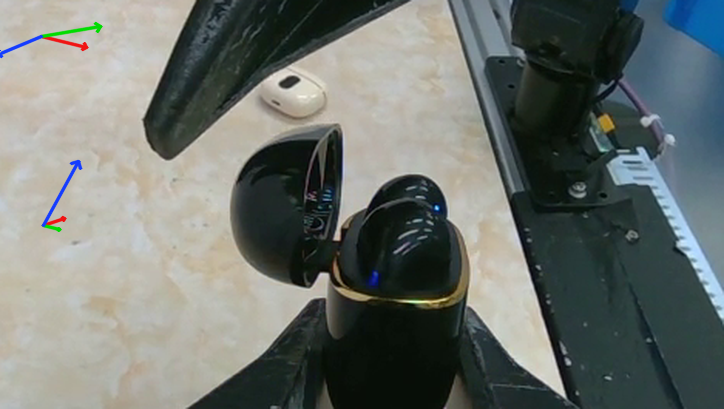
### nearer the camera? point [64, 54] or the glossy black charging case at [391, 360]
The glossy black charging case at [391, 360]

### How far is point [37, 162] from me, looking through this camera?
Approx. 49.7 centimeters

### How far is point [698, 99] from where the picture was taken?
Approx. 61.9 centimeters

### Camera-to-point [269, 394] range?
Approx. 9.2 centimeters

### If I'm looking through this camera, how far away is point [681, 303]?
Approx. 43.6 centimeters

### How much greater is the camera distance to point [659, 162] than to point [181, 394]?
Approx. 17.5 centimeters

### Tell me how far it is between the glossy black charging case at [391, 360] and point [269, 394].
Approx. 1.9 centimeters

